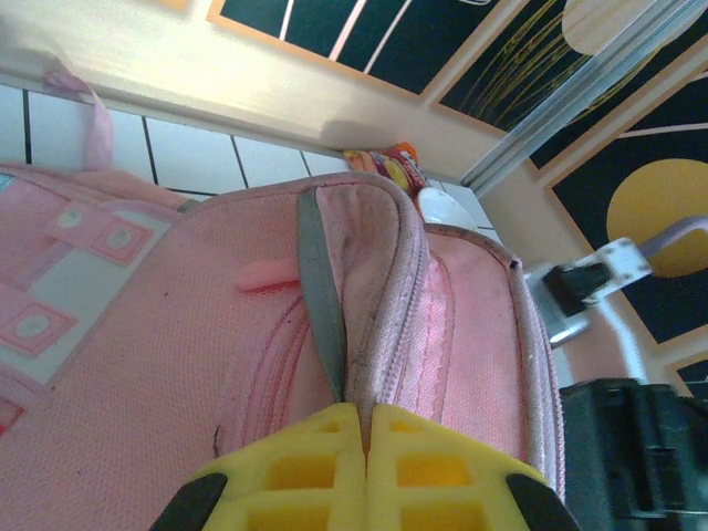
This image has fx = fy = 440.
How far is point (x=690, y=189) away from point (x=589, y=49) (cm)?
~26.6 cm
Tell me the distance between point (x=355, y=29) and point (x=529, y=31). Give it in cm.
~27.1 cm
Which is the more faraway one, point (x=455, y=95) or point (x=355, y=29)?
point (x=455, y=95)
